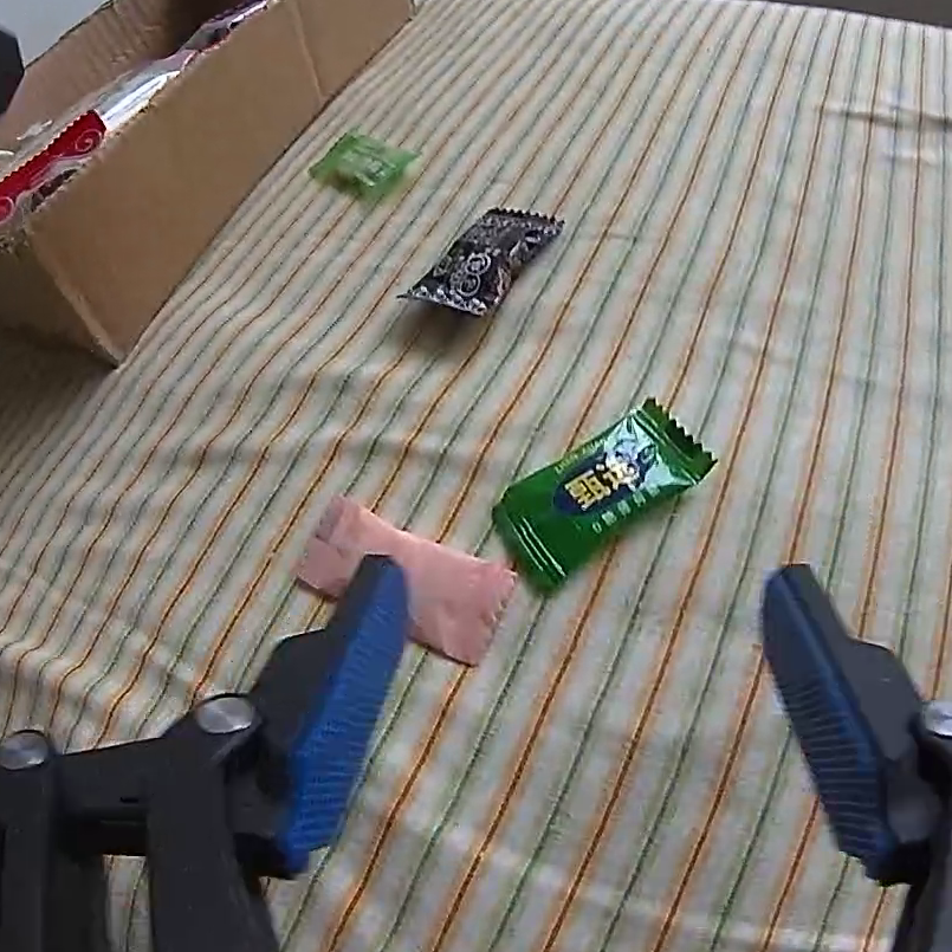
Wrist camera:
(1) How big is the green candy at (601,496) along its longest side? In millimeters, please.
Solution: About 49 mm
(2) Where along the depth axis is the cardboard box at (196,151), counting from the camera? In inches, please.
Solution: About 9 in
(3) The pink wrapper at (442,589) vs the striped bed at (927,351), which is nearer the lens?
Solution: The pink wrapper
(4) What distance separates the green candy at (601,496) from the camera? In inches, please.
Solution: About 6 in
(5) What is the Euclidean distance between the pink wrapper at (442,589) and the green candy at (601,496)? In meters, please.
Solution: About 0.04 m
